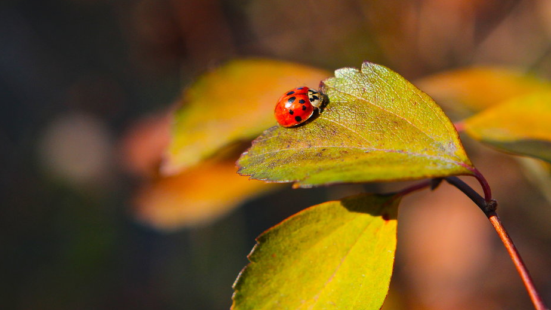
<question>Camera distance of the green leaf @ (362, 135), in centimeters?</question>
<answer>Around 7.6 cm.</answer>
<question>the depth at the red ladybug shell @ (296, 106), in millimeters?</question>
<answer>91 mm, roughly.</answer>
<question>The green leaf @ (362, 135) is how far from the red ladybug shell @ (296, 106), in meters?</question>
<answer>~0.017 m</answer>
